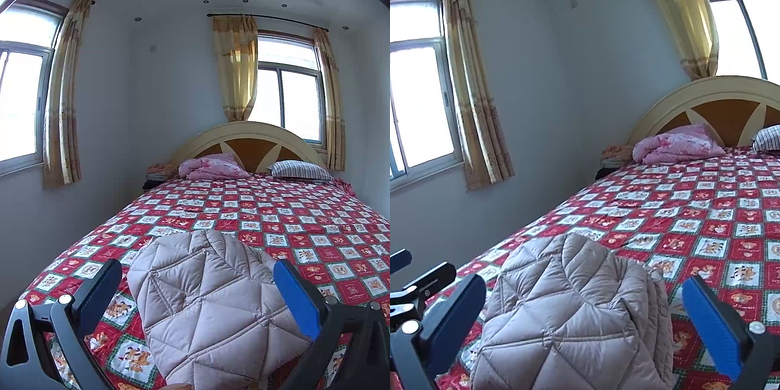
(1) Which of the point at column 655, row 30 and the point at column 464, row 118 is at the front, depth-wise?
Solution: The point at column 464, row 118
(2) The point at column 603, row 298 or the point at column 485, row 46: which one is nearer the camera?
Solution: The point at column 603, row 298
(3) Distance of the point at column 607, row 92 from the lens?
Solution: ~2.0 m
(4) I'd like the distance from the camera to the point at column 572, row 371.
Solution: ~0.2 m
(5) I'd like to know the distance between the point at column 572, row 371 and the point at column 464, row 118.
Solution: ~1.5 m
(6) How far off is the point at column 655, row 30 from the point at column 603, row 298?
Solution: ~2.1 m
